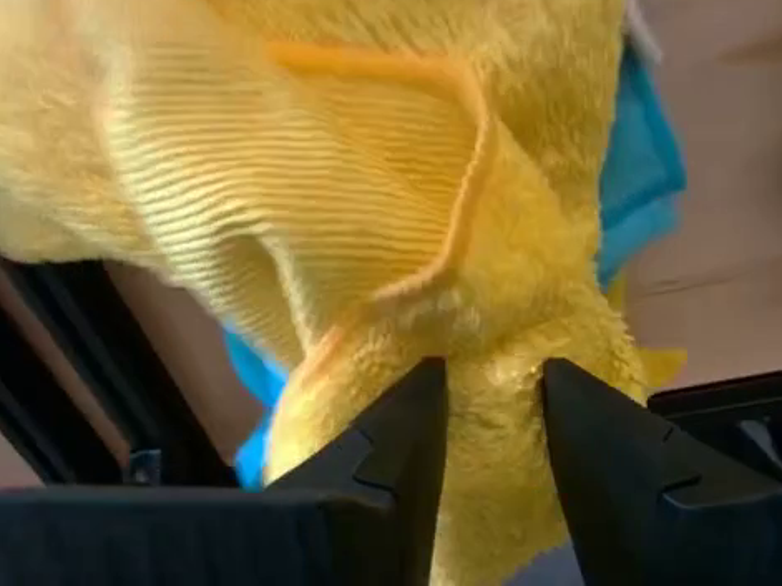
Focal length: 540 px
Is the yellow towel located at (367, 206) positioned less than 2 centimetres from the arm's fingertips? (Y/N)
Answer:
N
